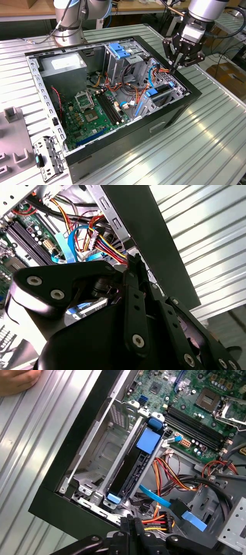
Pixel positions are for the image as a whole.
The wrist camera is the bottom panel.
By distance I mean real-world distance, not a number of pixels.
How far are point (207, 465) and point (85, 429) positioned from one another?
10.94 inches

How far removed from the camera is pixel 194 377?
12.91 inches

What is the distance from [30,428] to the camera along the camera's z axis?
354mm

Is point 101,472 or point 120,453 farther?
point 101,472

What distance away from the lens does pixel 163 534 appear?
167 mm

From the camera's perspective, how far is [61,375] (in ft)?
1.152

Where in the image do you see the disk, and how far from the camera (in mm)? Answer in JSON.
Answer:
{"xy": [132, 468], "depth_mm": 194}

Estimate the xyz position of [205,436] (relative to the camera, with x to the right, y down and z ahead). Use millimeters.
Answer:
(177, -56, 324)

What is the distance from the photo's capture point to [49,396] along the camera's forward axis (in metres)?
0.352

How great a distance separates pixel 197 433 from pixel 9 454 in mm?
429

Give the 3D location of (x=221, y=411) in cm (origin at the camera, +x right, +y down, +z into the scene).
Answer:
(20.7, -10.7, 32.0)

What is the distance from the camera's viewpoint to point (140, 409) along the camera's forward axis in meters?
0.189

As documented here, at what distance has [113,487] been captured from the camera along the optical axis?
0.639ft

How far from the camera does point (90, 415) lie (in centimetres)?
17.5

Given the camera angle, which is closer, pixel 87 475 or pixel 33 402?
pixel 87 475

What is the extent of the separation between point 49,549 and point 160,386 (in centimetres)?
45.0

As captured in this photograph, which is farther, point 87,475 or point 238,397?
point 238,397

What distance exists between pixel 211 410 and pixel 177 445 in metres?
0.104
